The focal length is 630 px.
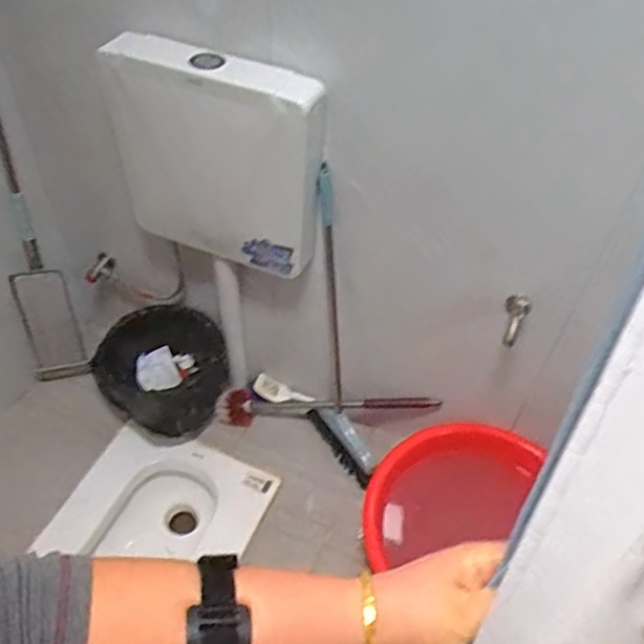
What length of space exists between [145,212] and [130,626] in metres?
1.071

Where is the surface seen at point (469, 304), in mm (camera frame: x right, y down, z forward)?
(299, -35, 1273)

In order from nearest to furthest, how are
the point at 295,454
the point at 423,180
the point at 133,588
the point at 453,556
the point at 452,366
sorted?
the point at 133,588 → the point at 453,556 → the point at 423,180 → the point at 452,366 → the point at 295,454

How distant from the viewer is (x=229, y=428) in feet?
4.897

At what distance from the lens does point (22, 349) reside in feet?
4.803

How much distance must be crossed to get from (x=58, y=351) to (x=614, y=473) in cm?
143.1

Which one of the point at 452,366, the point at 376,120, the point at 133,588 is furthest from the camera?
the point at 452,366

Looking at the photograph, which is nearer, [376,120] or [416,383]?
[376,120]

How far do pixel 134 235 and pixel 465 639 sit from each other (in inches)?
45.93

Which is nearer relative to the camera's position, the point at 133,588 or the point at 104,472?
the point at 133,588

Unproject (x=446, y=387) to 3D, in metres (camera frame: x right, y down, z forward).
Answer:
(0.269, 0.142, 1.358)

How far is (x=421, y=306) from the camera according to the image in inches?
50.65

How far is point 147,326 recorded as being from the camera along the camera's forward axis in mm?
1428

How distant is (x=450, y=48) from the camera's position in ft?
3.114

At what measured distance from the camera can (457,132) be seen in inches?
42.07

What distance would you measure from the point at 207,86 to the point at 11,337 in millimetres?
829

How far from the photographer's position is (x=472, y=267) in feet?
4.058

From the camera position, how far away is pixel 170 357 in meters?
1.459

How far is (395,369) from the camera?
135.6 cm

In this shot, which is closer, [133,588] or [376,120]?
[133,588]

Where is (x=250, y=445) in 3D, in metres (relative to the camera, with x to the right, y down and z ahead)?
(-0.171, 0.292, 1.487)

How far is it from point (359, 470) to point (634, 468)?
121.9cm

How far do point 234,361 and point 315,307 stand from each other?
33.7 cm
